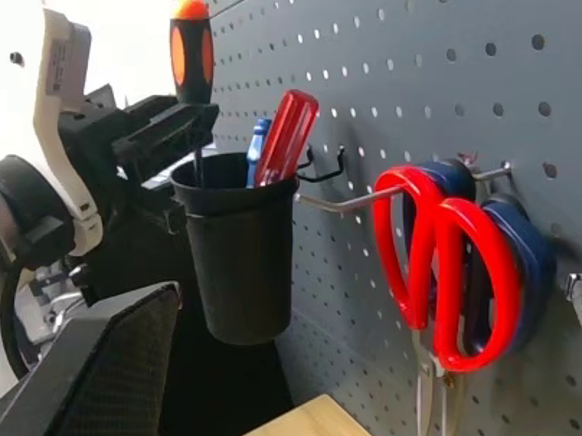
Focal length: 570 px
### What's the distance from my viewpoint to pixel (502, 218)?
231 millimeters

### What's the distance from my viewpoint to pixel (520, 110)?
223 millimeters

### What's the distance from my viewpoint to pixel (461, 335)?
260 millimeters

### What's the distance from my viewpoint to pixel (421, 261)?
257 millimeters

